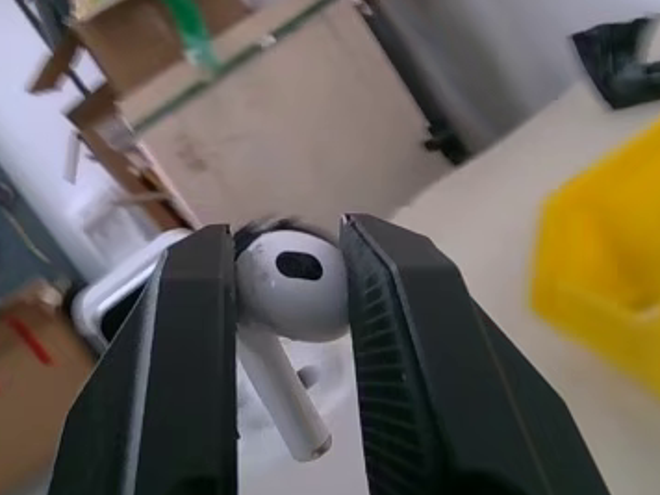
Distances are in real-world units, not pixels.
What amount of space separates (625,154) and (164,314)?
408 millimetres

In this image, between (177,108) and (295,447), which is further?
(177,108)

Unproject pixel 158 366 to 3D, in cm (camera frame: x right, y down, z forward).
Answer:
(-1.6, 1.1, 6.6)

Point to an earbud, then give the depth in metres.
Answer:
[288, 310], 0.100 metres

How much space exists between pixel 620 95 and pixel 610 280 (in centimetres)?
35.6

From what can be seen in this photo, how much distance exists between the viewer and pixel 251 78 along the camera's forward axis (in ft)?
3.686

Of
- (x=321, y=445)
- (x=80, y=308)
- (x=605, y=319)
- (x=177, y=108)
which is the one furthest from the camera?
(x=177, y=108)

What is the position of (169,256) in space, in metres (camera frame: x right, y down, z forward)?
(-0.018, 0.001, 0.082)

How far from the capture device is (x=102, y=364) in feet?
0.233

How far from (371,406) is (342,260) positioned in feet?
0.083

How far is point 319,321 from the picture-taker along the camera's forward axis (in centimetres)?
10.1

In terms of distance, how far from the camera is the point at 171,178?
1100 millimetres

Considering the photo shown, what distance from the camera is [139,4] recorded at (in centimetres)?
109.1

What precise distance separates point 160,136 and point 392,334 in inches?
41.92

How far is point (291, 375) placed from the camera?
11.4 centimetres

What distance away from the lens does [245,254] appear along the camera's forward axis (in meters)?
0.103

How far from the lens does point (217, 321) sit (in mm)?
72
